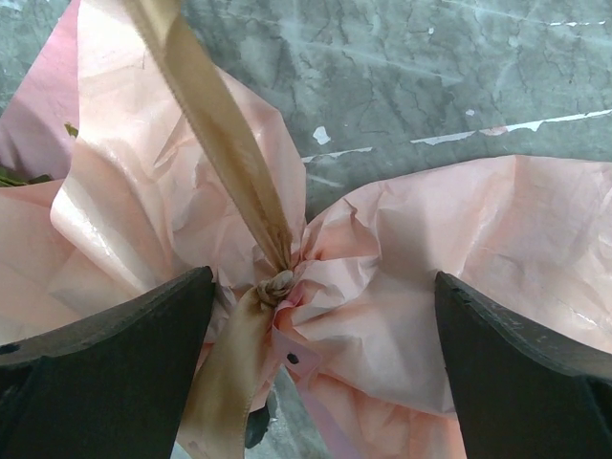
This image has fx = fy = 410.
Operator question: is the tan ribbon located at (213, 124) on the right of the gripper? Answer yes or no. No.
